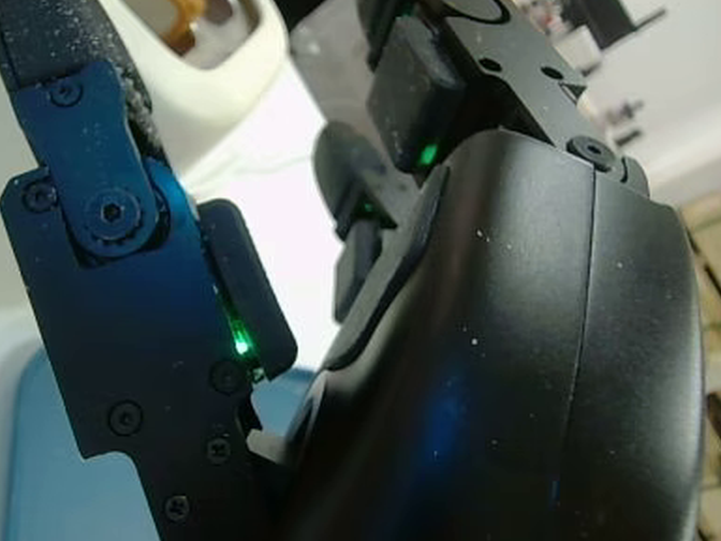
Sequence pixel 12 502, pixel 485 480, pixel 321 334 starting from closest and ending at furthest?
pixel 485 480
pixel 12 502
pixel 321 334

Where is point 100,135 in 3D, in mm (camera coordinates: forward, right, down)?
(67, -32, -17)

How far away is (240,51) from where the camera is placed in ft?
0.661

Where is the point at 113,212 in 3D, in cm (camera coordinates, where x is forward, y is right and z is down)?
(6.6, -3.0, -0.7)

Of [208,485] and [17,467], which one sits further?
[17,467]

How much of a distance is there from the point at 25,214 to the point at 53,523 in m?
0.220

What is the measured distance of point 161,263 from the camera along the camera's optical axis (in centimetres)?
6.6

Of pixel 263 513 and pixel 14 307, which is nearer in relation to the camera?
pixel 263 513

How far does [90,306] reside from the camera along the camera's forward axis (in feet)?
0.211

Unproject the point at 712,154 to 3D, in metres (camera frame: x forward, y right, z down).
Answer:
(3.617, 2.112, -0.703)

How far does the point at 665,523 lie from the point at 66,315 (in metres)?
0.066

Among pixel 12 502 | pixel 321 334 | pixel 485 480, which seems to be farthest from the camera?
pixel 321 334

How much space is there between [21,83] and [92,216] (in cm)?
2.0

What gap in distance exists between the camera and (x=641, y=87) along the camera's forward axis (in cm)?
365.2

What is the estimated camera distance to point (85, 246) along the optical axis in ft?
0.211

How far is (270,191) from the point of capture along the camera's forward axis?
46.9 centimetres

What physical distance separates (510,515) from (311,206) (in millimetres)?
464

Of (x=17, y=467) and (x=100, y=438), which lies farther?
(x=17, y=467)

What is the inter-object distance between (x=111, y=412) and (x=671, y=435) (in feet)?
0.194

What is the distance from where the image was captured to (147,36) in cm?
15.5

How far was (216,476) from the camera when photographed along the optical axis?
6.4cm

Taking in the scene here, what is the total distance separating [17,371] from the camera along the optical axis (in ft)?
0.814
